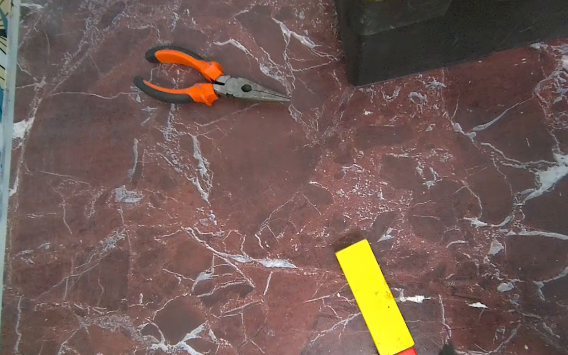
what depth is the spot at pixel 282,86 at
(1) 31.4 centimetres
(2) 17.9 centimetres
(1) 31.4 centimetres
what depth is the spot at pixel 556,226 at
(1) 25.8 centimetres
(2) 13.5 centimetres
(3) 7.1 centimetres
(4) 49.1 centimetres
(1) 25.8 centimetres
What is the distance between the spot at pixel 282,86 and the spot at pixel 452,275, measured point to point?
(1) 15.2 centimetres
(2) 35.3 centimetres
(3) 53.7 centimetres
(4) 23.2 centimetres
(4) 23.2 centimetres
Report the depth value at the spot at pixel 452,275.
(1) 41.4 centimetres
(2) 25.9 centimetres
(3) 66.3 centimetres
(2) 25.9 centimetres
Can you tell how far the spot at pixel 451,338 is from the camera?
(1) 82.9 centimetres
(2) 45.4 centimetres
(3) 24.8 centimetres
(3) 24.8 centimetres
